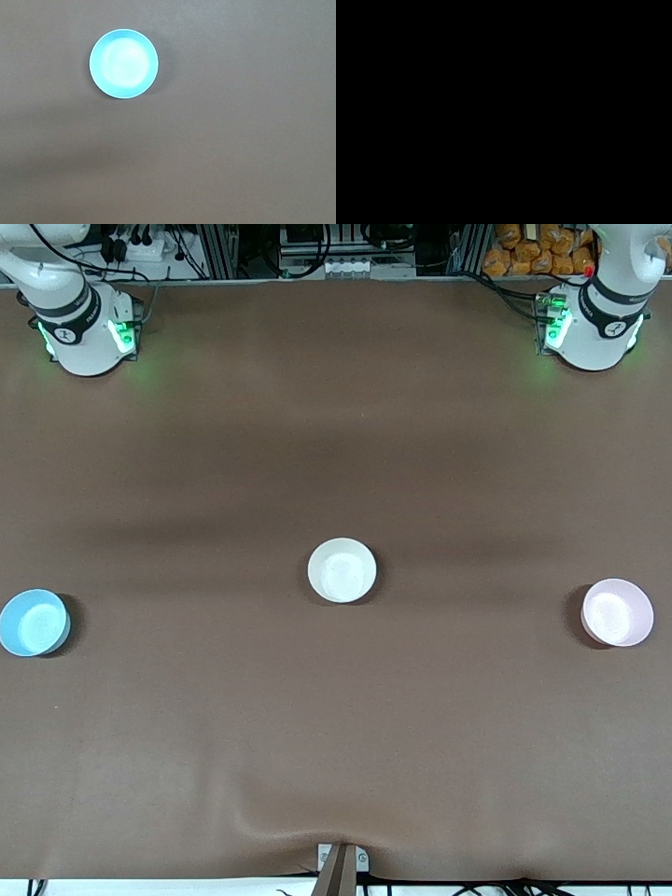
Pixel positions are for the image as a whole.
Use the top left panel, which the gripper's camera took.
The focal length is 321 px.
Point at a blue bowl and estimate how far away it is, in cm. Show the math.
Location: (124, 64)
Opposite edges: (88, 64), (159, 64)
Size in the image = 159 - 88 = 71 px
True size ≈ 12.7 cm
Depth = focal length · true size / size in the image = 321 · 12.7 / 71 = 57.4 cm
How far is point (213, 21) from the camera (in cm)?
58.2
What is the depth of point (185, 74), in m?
0.604
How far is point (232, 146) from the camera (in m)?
0.630
